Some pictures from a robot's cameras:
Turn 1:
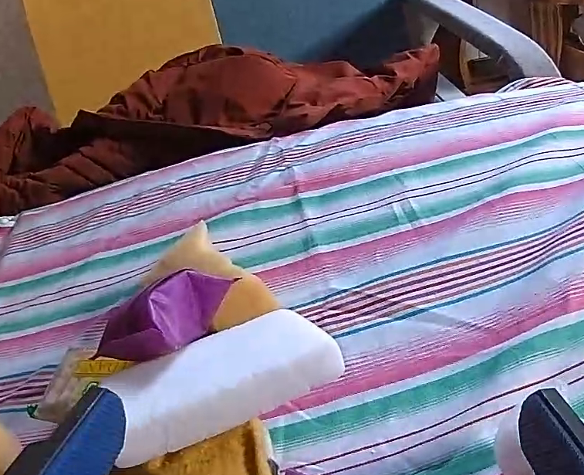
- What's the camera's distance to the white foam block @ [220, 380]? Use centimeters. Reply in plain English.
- The distance between the lens and the white foam block @ [220, 380] is 16.9 cm.
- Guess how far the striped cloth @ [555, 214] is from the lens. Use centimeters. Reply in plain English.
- Seen from the camera, the striped cloth @ [555, 214] lies at a depth of 29.9 cm.
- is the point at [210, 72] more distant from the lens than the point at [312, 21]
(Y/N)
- N
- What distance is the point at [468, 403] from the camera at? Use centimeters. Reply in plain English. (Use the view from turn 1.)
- The point at [468, 403] sits 21.5 cm from the camera.
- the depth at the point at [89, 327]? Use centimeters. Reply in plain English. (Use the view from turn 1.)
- From where the picture was taken, the point at [89, 327] is about 30.9 cm away.
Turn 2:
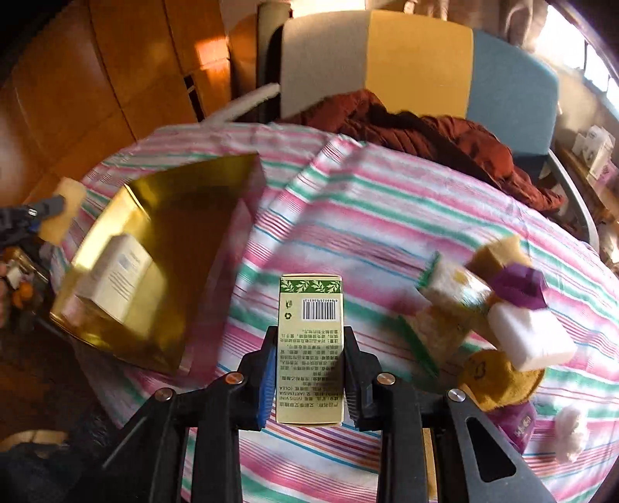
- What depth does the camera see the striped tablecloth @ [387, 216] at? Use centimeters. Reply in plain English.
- The distance from the camera to the striped tablecloth @ [387, 216] is 26.7 cm.
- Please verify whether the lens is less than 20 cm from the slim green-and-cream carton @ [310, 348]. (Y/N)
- Y
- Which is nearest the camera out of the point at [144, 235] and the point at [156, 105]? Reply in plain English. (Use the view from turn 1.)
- When the point at [144, 235] and the point at [156, 105] are compared by distance to the camera, the closer is the point at [144, 235].
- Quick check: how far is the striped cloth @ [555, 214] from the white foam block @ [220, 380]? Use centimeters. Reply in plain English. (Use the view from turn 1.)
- The distance from the striped cloth @ [555, 214] to the white foam block @ [220, 380] is 25.8 cm.
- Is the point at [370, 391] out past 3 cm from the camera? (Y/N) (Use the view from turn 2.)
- Y
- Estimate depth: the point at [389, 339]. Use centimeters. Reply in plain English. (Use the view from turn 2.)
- The distance between the lens and the point at [389, 339] is 19.0 cm.
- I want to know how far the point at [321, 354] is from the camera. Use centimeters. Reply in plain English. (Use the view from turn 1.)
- In camera coordinates, the point at [321, 354] has a depth of 17.8 cm.
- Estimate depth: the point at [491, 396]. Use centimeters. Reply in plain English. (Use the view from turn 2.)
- Relative to the camera, the point at [491, 396] sits at a depth of 11.8 cm.
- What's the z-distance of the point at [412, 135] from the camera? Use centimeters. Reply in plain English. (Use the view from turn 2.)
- Relative to the camera, the point at [412, 135] sits at a depth of 39.7 cm.
